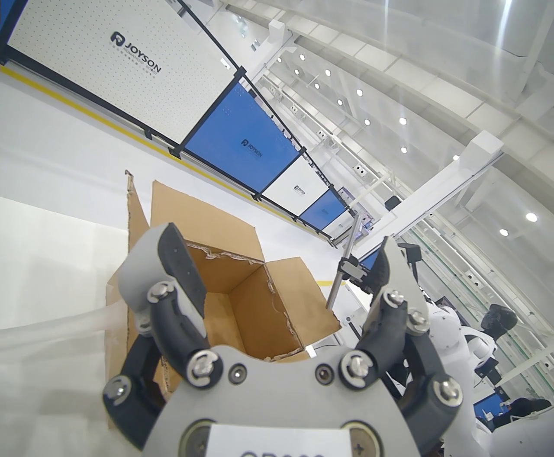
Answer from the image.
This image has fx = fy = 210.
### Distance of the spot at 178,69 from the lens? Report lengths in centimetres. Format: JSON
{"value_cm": 177.9}

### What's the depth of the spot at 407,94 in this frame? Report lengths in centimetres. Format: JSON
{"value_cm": 697.3}

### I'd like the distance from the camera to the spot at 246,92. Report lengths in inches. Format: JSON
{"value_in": 87.1}

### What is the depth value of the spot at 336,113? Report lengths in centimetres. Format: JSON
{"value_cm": 853.6}

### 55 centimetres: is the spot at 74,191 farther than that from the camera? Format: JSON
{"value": true}

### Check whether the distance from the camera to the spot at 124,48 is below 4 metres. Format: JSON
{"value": true}

